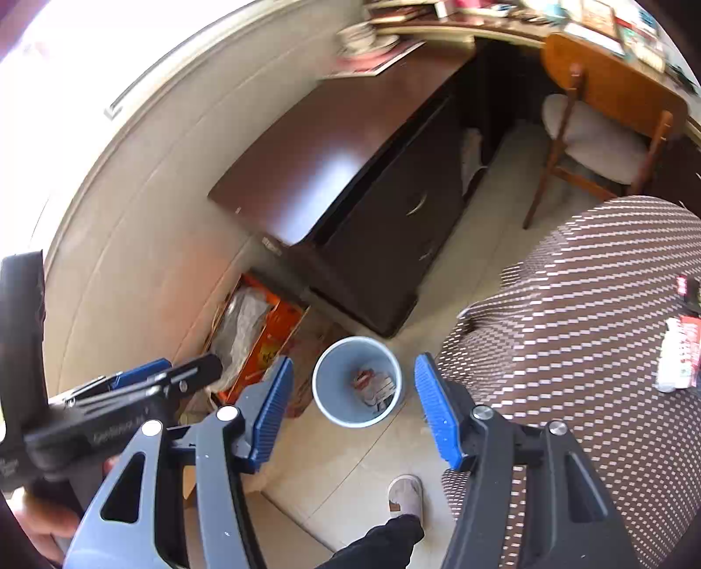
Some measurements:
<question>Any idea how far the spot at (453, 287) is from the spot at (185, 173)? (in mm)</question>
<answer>~935 mm</answer>
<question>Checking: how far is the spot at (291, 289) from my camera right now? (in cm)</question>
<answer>107.5 cm from the camera.</answer>
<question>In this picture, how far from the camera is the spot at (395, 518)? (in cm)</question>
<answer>Looks like 59.4 cm.</answer>
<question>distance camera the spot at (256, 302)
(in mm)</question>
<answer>Roughly 674 mm.</answer>
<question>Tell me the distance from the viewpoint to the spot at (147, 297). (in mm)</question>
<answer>Roughly 612 mm from the viewpoint.</answer>
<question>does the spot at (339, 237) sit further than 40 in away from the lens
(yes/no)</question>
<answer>no</answer>
